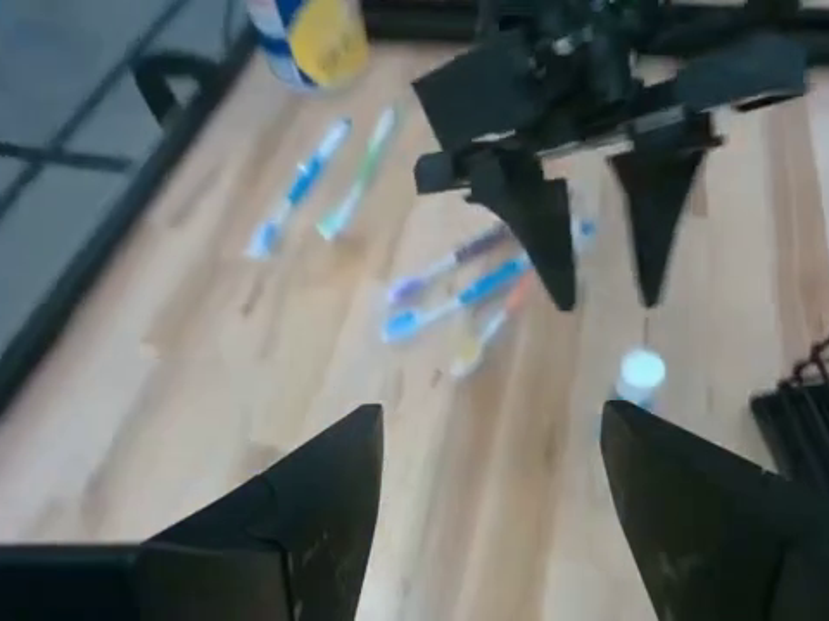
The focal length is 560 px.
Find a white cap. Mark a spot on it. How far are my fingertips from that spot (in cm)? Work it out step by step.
Where the fingertips would meet: pixel (499, 413), depth ≈ 11.0 cm
White cap: pixel (641, 378), depth ≈ 28.5 cm
Forward = object depth − fingertip depth = 28.5 − 11.0 = 17.5 cm
Right of the fingertips ≈ 8.9 cm
Down from the fingertips ≈ 1.3 cm
Total distance = √(forward² + right² + down²) = √(17.5² + 8.9² + 1.3²) = 19.7 cm
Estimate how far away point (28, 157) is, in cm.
193.9
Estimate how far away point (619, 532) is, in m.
0.329
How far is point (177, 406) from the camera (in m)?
0.399
